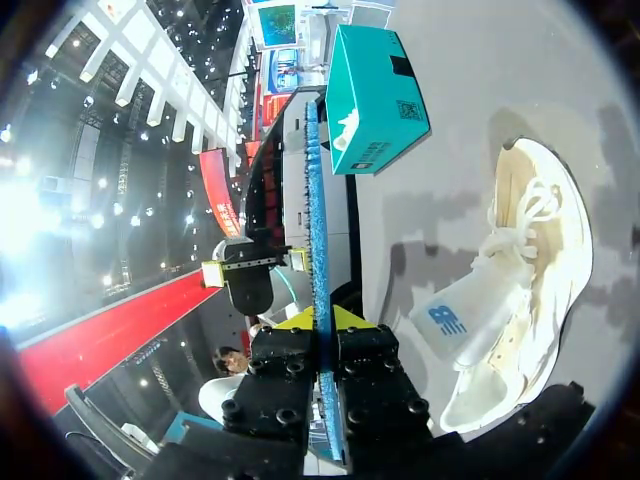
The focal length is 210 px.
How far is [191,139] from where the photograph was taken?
5.546m

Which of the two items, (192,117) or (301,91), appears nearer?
(301,91)

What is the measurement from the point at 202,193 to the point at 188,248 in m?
1.853

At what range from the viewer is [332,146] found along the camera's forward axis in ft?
2.104

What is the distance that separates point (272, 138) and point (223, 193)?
427.8cm

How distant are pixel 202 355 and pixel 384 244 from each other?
708.4cm

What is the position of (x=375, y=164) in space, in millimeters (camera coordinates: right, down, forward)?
(149, -185, 558)

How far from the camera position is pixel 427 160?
1.165ft

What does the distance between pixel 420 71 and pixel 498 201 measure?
32.5cm

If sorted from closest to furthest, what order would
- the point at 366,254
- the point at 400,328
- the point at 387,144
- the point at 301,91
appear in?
the point at 387,144
the point at 400,328
the point at 366,254
the point at 301,91

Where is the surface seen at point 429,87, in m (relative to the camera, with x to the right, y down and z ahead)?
(0.196, -0.263, 0.285)

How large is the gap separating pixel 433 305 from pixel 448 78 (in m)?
0.338

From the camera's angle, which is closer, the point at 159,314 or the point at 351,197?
the point at 351,197

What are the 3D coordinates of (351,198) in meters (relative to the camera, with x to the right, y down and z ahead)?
(0.366, -0.406, 2.612)

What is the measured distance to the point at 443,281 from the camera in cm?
33.3

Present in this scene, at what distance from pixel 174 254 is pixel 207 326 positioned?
257.9 cm

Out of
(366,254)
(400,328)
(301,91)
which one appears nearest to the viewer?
(400,328)

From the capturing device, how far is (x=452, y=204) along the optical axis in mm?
298

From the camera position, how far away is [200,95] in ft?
18.096

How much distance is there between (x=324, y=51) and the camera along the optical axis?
13.268ft

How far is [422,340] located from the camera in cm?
39.5

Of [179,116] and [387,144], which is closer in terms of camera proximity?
[387,144]

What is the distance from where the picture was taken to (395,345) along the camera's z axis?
3.04 inches
